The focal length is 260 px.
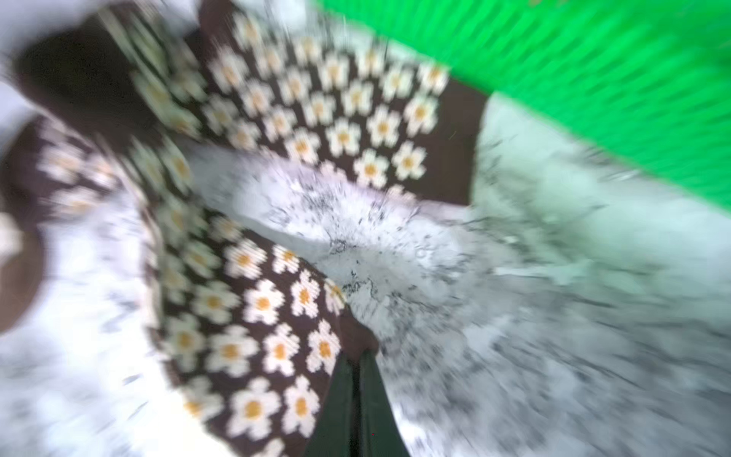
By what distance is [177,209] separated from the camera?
0.428 ft

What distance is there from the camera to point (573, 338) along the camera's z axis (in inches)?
5.19

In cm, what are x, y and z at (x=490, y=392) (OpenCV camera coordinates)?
(6.9, 8.2, 13.1)

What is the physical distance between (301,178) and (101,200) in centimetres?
13.0

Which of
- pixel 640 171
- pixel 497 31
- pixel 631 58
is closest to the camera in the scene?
pixel 631 58

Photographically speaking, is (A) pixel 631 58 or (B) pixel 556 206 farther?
(B) pixel 556 206

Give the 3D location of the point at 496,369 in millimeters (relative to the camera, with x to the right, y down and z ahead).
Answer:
(73, 72, 132)

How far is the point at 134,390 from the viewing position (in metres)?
0.145

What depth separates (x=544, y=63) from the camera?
0.116m

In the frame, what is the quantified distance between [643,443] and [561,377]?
0.136 ft

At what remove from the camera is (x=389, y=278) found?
145 millimetres

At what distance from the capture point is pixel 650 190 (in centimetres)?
14.1

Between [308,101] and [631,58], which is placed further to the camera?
[308,101]

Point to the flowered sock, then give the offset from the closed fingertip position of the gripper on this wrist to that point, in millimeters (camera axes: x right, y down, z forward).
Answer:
[254, 305], offset (-56, -8, 45)

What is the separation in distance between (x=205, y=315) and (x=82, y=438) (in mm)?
98

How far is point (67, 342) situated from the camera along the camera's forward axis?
0.153m

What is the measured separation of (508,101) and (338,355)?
16.2 centimetres

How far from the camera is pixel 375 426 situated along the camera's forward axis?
6.2 centimetres
